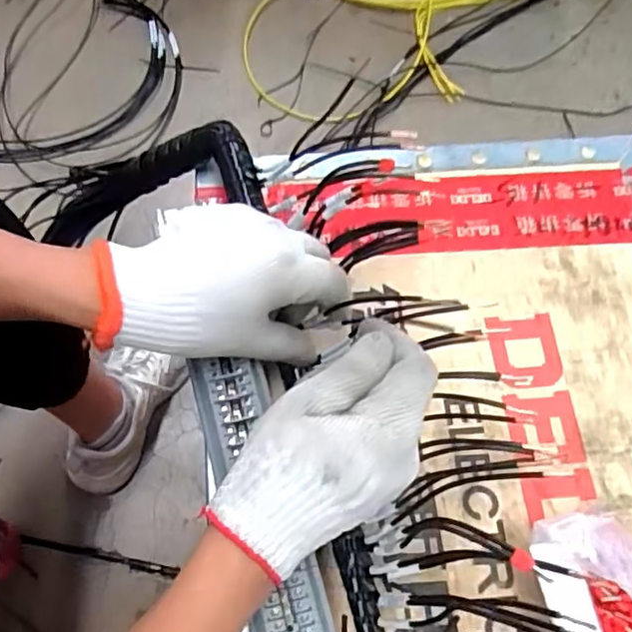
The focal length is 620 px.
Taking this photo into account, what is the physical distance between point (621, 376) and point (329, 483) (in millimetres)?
244

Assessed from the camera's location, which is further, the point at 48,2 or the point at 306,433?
the point at 48,2

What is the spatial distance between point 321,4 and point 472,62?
26.3cm

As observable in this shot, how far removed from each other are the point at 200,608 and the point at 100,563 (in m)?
0.519

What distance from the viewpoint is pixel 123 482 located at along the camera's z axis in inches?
28.42

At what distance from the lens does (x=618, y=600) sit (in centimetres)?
35.6

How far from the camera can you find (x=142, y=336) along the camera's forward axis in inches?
11.60

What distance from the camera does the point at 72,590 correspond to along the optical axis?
2.249 feet

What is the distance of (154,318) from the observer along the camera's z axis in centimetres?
29.1

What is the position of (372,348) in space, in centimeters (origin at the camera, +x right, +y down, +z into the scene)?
(2.6, 1.7, 32.0)

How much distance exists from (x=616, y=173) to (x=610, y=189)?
0.047 ft

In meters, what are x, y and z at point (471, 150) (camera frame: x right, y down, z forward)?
(0.109, -0.121, 0.477)

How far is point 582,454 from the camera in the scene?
1.335 ft

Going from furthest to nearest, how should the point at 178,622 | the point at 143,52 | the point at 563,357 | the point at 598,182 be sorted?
the point at 143,52, the point at 598,182, the point at 563,357, the point at 178,622

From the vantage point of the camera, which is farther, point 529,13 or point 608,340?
point 529,13

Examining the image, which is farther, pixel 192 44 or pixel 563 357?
pixel 192 44

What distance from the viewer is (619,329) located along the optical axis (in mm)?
442

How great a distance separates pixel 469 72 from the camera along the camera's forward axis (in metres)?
1.042

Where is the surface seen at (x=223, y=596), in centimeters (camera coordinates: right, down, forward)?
(-4.2, 12.0, 25.9)

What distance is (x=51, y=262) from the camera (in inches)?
11.24

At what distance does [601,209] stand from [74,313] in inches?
14.78

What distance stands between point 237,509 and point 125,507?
513mm

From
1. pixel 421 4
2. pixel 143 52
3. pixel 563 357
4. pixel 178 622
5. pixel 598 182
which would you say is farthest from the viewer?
pixel 421 4
